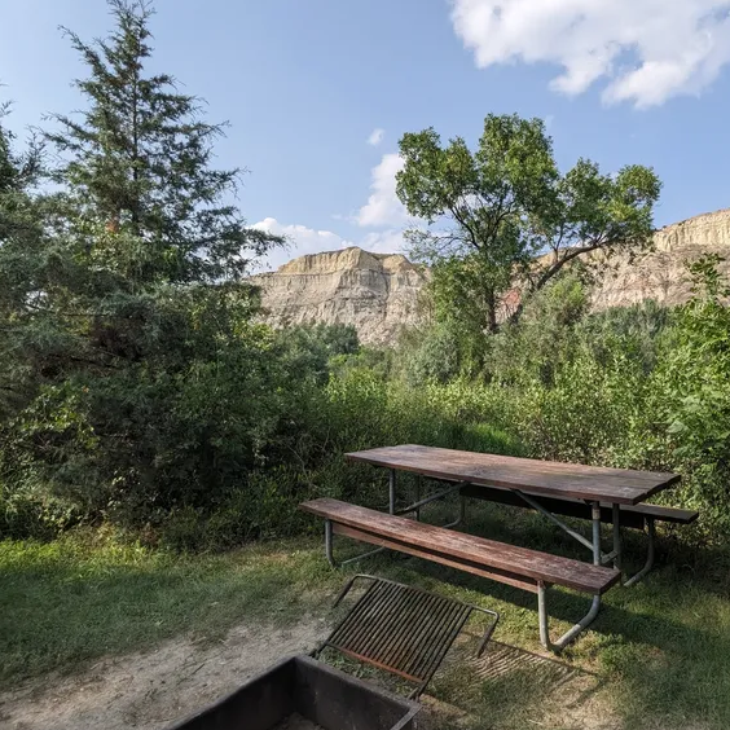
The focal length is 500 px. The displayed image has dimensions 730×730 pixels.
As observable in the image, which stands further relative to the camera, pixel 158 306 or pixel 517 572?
pixel 158 306

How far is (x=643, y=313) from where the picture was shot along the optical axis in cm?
2096

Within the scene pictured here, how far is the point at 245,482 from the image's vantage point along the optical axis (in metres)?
5.09

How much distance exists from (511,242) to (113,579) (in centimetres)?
1638

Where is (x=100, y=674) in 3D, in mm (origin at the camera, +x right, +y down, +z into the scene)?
(-1412, 1654, 2685)

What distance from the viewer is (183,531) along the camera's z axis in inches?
173

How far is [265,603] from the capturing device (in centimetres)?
344

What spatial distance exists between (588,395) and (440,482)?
188cm

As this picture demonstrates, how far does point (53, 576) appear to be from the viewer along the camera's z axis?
12.6 ft

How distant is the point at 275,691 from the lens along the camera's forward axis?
2.06m

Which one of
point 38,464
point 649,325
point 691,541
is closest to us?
point 691,541

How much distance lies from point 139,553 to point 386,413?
3.09 meters

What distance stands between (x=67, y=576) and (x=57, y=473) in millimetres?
1122

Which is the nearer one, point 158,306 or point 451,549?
point 451,549

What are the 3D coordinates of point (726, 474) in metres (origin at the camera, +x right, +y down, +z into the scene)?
(2.49, 0.75, 3.47)

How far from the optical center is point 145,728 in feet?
7.44

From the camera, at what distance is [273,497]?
4.86 meters

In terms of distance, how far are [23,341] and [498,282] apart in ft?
50.5

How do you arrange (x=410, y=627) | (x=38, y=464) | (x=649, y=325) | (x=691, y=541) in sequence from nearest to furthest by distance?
(x=410, y=627), (x=691, y=541), (x=38, y=464), (x=649, y=325)

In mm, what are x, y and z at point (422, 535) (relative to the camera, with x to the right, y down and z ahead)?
(372, 1099, 3249)

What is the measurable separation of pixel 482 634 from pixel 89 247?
4934 millimetres

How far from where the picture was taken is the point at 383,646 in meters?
2.52

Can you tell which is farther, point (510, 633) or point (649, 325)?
point (649, 325)
